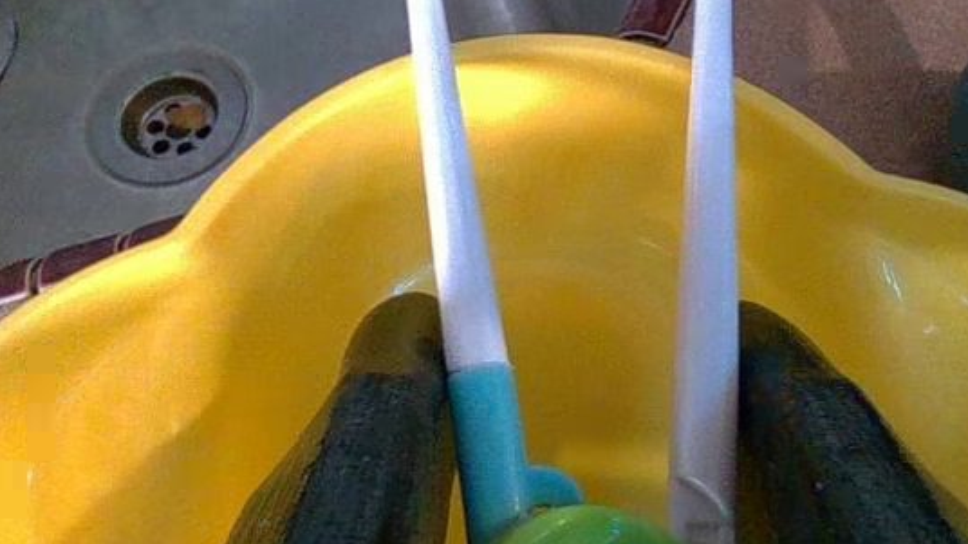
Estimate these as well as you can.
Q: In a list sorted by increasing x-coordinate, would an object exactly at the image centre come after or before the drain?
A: after
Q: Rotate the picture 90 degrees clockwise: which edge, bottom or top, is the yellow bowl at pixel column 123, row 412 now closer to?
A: top
